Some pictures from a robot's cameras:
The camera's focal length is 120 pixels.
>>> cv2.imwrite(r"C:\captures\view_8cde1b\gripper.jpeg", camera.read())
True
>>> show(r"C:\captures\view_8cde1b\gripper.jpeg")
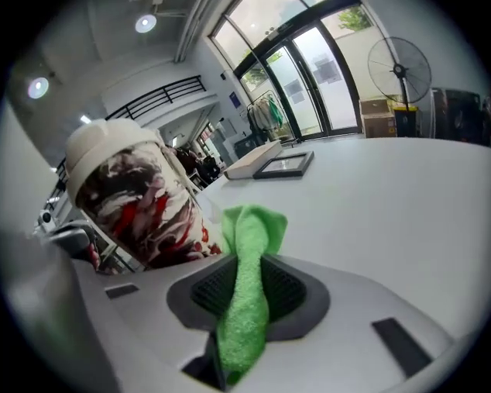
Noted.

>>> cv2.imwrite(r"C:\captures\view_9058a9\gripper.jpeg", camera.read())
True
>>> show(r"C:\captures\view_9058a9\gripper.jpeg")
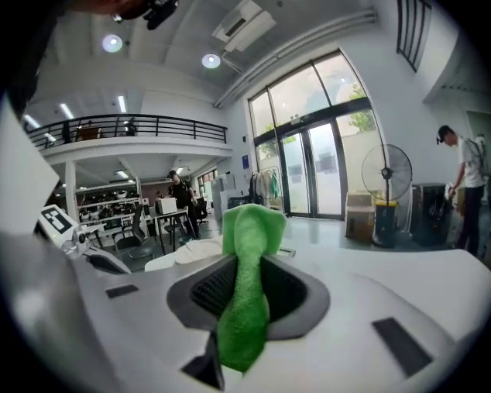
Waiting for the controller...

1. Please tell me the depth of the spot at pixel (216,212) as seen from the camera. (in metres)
5.11
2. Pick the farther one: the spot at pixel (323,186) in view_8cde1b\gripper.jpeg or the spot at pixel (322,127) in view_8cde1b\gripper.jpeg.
spot at pixel (322,127) in view_8cde1b\gripper.jpeg
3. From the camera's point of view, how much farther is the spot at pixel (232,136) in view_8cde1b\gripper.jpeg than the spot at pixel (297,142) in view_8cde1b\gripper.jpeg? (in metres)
1.04
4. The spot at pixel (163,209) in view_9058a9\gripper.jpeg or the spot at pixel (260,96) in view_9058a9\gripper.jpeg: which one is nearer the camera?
spot at pixel (163,209) in view_9058a9\gripper.jpeg
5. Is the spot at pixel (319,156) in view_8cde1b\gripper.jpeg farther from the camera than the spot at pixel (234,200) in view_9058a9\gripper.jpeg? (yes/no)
no
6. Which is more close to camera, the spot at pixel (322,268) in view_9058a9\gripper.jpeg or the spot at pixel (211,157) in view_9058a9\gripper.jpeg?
spot at pixel (322,268) in view_9058a9\gripper.jpeg
